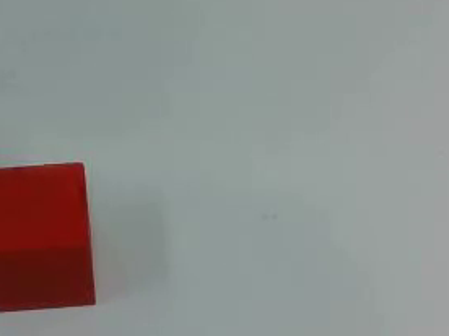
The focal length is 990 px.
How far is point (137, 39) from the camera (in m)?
0.588
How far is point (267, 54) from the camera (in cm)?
57.4
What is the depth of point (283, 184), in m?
0.509
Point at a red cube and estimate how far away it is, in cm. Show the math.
Position in the image: (33, 228)
Endpoints: (28, 168), (39, 307)
Apparent size = √((39 - 28)² + (307 - 168)²) = 139 px
Physical size ≈ 6.5 cm
Depth = focal length · physical size / apparent size = 990 · 6.5 / 139 = 46.3 cm
